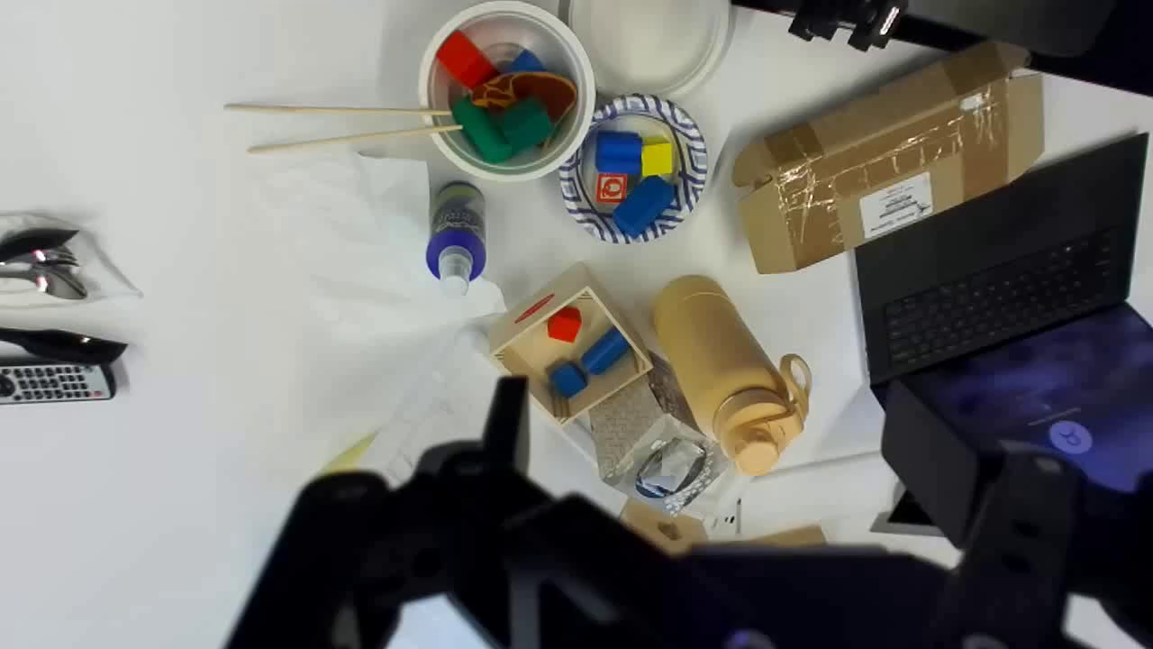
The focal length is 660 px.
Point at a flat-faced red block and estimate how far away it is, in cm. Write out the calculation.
Location: (470, 68)
Opposite edges: (445, 42), (484, 81)
Size in pixels = sqrt((484 - 445)**2 + (81 - 42)**2) = 55 px
True size ~ 4.6 cm
Distance from the camera = focal length * true size / size in pixels = 660 * 4.6 / 55 = 55.2 cm
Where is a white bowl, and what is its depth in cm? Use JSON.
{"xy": [518, 34], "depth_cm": 61.5}
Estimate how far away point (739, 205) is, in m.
0.681
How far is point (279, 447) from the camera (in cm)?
80.6
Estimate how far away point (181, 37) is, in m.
0.584
